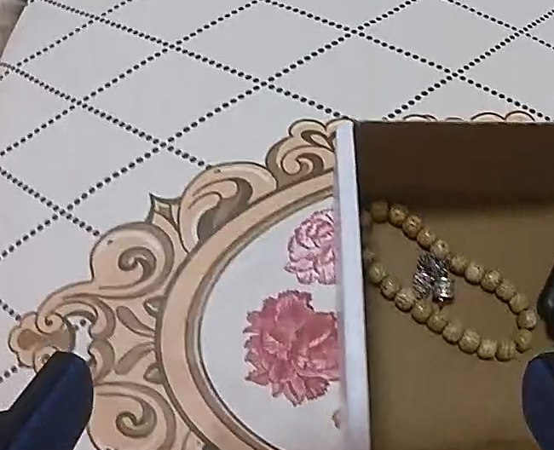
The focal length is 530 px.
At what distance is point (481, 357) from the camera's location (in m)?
0.214

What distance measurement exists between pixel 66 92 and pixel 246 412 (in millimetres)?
205

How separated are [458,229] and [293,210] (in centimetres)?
8.0

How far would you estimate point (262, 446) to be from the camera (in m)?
0.209

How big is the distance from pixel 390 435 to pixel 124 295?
13.6 cm

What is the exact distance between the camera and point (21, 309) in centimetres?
23.7

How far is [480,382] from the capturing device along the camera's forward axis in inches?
8.30

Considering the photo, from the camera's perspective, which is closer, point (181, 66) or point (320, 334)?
point (320, 334)

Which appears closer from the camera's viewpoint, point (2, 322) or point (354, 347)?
point (354, 347)

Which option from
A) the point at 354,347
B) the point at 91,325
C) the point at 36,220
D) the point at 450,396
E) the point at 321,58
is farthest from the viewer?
the point at 321,58

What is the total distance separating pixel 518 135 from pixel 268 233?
4.75 inches

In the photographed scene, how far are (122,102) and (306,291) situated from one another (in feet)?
0.483

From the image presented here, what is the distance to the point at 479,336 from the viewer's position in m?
0.213

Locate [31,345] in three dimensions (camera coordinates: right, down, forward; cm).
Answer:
(-11.9, 5.9, 23.0)

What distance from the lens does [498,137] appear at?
187mm

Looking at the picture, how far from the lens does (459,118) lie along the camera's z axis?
0.865 feet

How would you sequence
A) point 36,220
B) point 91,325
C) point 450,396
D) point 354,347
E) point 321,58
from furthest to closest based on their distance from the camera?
point 321,58 > point 36,220 > point 91,325 > point 450,396 > point 354,347

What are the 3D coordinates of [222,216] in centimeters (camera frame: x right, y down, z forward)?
(-2.6, -0.4, 25.0)

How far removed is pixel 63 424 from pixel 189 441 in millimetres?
126

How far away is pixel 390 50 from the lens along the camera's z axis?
0.929 ft

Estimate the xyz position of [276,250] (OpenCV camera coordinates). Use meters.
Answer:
(0.000, 0.012, 0.242)

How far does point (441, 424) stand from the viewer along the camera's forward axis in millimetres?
205

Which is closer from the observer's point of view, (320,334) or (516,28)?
(320,334)
